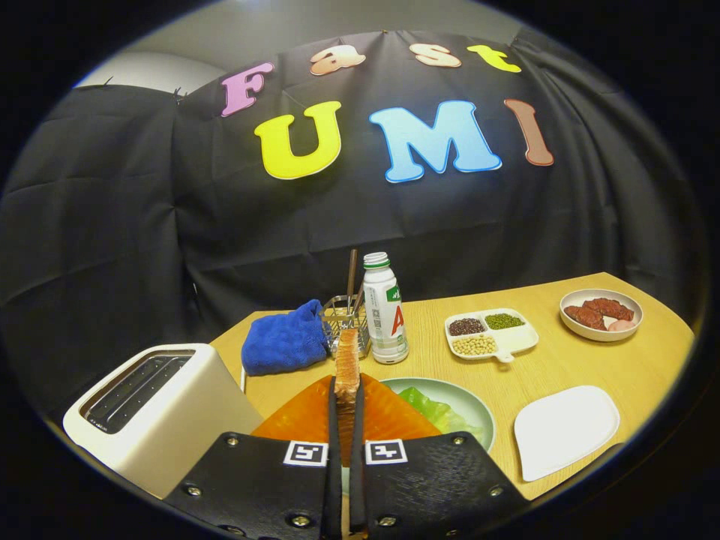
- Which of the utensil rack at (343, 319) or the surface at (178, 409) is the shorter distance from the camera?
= surface at (178, 409)
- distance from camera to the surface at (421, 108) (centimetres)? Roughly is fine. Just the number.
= 58
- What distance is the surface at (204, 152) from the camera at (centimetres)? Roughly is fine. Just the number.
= 73
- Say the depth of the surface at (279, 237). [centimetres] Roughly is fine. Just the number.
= 77
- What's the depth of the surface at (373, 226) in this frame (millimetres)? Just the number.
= 703
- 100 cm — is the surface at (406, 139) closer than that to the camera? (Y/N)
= Y
